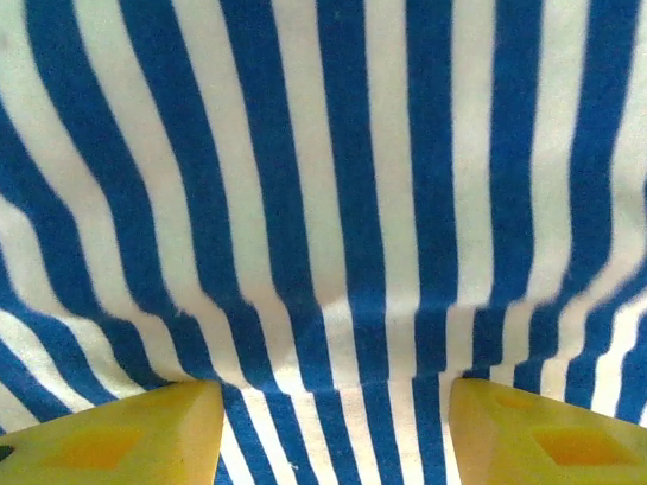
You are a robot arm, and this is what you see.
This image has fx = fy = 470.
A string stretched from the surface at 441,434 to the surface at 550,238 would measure forty-nine millimetres.
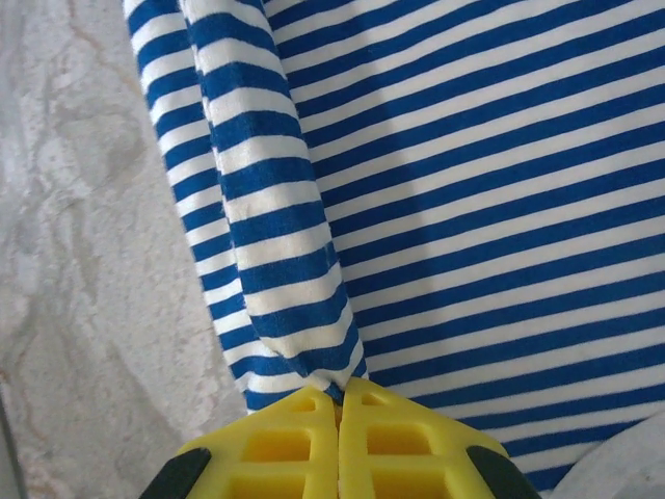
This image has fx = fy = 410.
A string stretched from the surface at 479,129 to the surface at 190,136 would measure eighty-three millimetres.
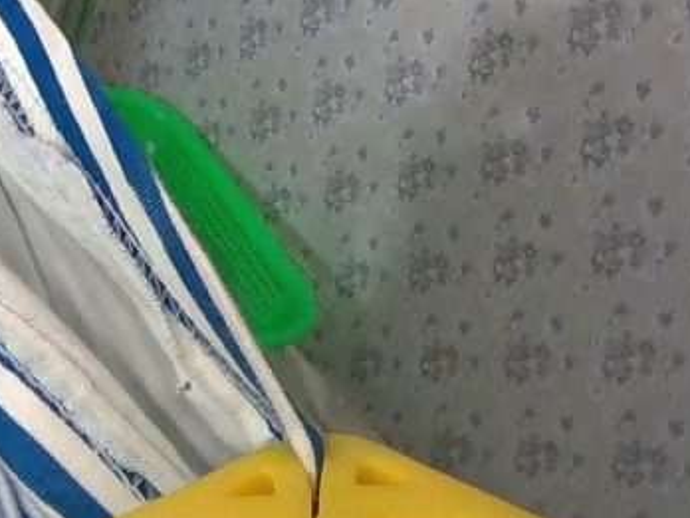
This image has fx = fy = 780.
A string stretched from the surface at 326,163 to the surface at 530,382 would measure two hundred seventy-six millimetres.
